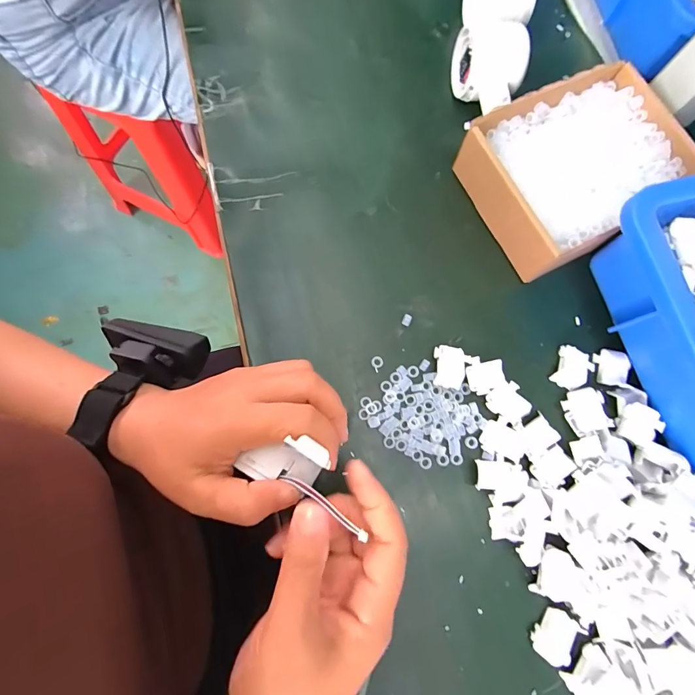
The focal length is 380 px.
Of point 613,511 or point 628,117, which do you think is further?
point 628,117

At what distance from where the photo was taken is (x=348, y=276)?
328 millimetres

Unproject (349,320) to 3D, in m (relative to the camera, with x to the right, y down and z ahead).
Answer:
(0.002, -0.023, 0.319)

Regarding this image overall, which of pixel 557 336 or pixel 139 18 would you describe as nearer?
pixel 557 336

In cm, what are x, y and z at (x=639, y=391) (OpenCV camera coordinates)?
(23.7, 3.6, 30.5)

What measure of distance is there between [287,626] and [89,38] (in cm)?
75.7

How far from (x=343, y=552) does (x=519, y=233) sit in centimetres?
27.8

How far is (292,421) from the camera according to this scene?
0.22 m

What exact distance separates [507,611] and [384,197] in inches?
13.49

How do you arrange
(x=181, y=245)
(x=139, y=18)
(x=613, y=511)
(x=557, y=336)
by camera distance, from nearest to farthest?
(x=613, y=511), (x=557, y=336), (x=139, y=18), (x=181, y=245)

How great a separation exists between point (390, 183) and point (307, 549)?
0.30 metres

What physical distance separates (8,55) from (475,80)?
68.2 centimetres

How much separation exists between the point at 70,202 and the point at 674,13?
54.25 inches

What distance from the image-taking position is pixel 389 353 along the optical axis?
0.31m

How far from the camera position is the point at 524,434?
0.977 feet

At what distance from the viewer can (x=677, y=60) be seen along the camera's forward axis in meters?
0.31

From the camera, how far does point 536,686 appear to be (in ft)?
0.88

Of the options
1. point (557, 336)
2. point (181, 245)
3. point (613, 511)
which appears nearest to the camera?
point (613, 511)

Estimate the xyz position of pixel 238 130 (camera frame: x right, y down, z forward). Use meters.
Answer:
(-0.098, -0.196, 0.348)

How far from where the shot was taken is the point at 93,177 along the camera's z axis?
1.16 m

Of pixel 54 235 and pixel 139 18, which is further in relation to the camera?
pixel 54 235

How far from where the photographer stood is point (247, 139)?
346mm

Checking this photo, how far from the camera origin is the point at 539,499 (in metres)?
0.28
